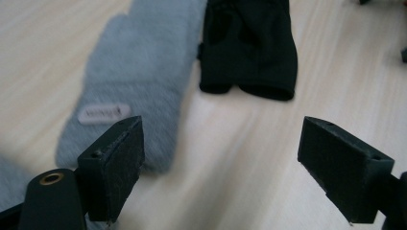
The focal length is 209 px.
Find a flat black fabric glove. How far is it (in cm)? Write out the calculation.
Position in the image: (247, 45)
Edge pixels: (199, 50), (296, 50)
Size in the image = 296 - 199 = 97 px
Real size ≈ 9.4 cm
Depth = focal length * real size / size in the image = 209 * 9.4 / 97 = 20.3 cm
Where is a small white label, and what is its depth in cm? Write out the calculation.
Position in the image: (104, 113)
Edge pixels: (77, 115), (129, 111)
Size in the image = sqrt((129 - 77)^2 + (115 - 111)^2) = 52 px
Real size ≈ 4.6 cm
Depth = focal length * real size / size in the image = 209 * 4.6 / 52 = 18.5 cm
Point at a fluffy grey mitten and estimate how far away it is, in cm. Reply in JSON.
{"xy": [139, 76], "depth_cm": 19.7}
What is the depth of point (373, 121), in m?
0.18
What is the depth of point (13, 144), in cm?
16.9
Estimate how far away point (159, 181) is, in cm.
15.5
